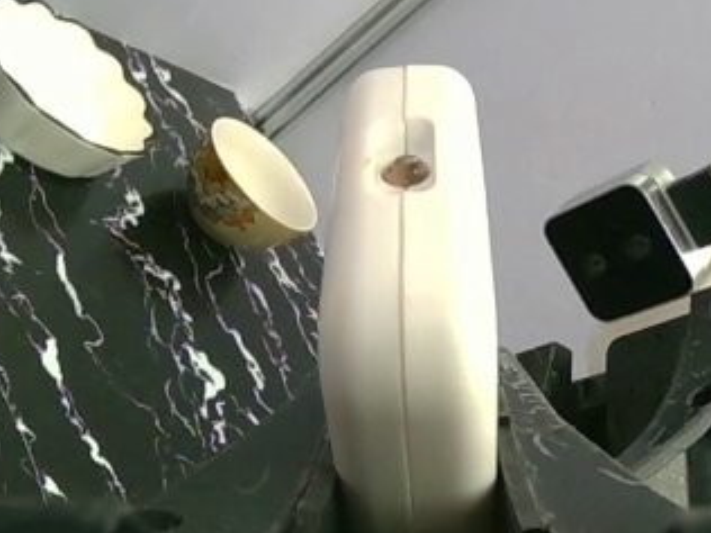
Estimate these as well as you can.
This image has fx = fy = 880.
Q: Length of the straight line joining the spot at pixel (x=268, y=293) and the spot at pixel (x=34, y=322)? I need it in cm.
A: ~25.5 cm
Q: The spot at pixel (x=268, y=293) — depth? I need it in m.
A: ~0.738 m
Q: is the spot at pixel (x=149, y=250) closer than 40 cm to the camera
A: No
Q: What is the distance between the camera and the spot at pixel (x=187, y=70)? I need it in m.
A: ~0.898 m
